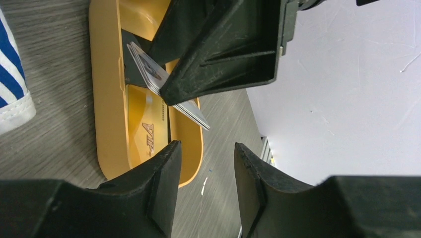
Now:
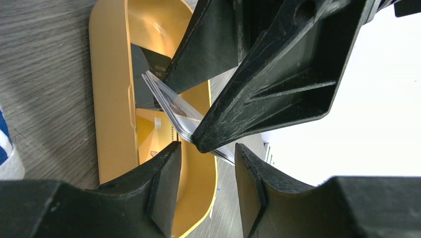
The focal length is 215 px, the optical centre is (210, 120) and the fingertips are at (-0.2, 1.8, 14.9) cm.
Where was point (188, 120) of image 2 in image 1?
[161, 81]
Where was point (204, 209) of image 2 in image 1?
[189, 175]
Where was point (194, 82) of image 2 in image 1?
[173, 56]
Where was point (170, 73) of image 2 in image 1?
[152, 46]
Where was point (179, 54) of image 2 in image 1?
[160, 30]
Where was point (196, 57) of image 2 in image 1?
[174, 33]
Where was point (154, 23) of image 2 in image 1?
[146, 14]
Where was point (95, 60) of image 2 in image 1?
[93, 40]
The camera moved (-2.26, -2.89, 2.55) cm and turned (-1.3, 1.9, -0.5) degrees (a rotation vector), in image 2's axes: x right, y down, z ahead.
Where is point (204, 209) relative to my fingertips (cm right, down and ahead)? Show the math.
Same point in image 1: (189, 175)
Lens distortion: small
Corrected for the turn = (189, 175) rotated by (1.3, -1.9, 0.5) degrees = (181, 170)
Shift in y = 170 - 209 = -39 px
Pixels from centre = 170 - 120 = 50 px
Depth = (focal length × move down - pixels from centre × move ahead) / shift = (215 × (-2.89) - 50 × 2.55) / (-39) = (-621.35 - 127.5) / (-39) = -748.85 / (-39) = 19.2 cm
Right of the camera = (x - centre x) × depth / focal length = (204 - 210) × 19.2 / 215 = -0.5 cm
Down from the camera = (y - centre y) × depth / focal length = (209 - 120) × 19.2 / 215 = 7.9 cm
Offset = (right, down, depth) - fingertips = (-0.5, 7.9, 19.2) - (-0.2, 1.8, 14.9) = (-0.3, 6.1, 4.3) cm
Would the fingertips close on that exact spot? no
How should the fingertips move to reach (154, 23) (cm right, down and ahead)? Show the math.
Same point in image 1: (146, 14)
Lens distortion: small
Corrected for the turn = (146, 14) rotated by (1.3, -1.9, 0.5) degrees = (138, 6)
Shift in y = 6 - 23 = -17 px
Pixels from centre = 6 - 120 = -114 px
Depth = (focal length × move down - pixels from centre × move ahead) / shift = (215 × (-2.89) - (-114) × 2.55) / (-17) = (-621.35 - (-290.7)) / (-17) = -330.65 / (-17) = 19.4 cm
Right of the camera ≈ -5.1 cm
Down from the camera ≈ -8.9 cm
Offset = (right, down, depth) - fingertips = (-5.1, -8.9, 19.4) - (-0.2, 1.8, 14.9) = (-4.9, -10.7, 4.5) cm
Would the fingertips close on that exact spot? no
